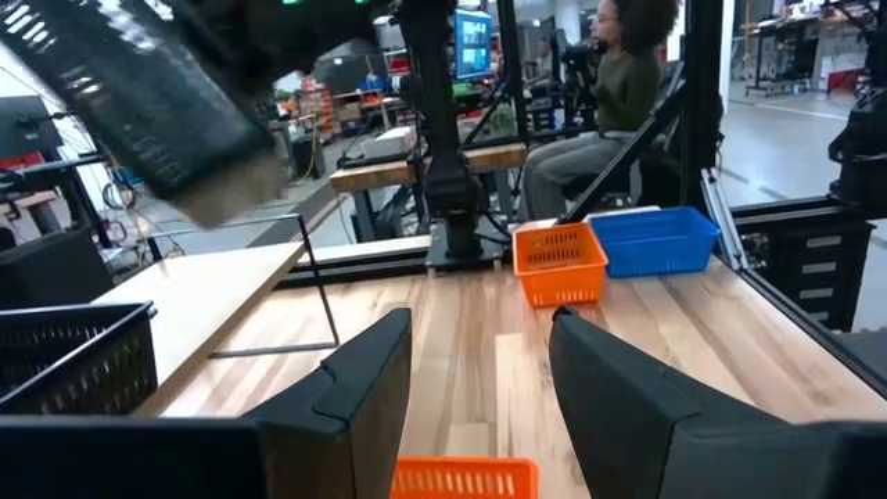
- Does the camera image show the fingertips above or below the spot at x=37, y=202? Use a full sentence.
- The fingertips appear below the spot at x=37, y=202 in the camera image.
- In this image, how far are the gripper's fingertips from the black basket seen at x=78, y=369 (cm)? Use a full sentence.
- Measured from the fingertips, the black basket seen at x=78, y=369 is 24.3 cm away.
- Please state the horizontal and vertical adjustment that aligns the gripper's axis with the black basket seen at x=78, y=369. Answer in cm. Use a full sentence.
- The alignment correction needed for the black basket seen at x=78, y=369 in the gripper's frame is 20.5 cm to the left and 8.2 cm down.
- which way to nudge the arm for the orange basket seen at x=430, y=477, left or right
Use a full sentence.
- The side of the gripper that the orange basket seen at x=430, y=477 is on is the left.
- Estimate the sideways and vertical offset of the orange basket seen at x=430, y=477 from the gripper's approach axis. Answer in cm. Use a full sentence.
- The in-plane displacement from the gripper axis to the orange basket seen at x=430, y=477 amounts to 2.2 cm to the left and 20.6 cm down.
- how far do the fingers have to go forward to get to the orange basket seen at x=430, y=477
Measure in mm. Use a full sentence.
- Ignoring sideways offset, the orange basket seen at x=430, y=477 is ahead of the fingertips along the gripper's axis by 151 mm.
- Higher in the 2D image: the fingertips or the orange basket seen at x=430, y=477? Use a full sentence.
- In the 2D image, the fingertips appear higher than the orange basket seen at x=430, y=477.
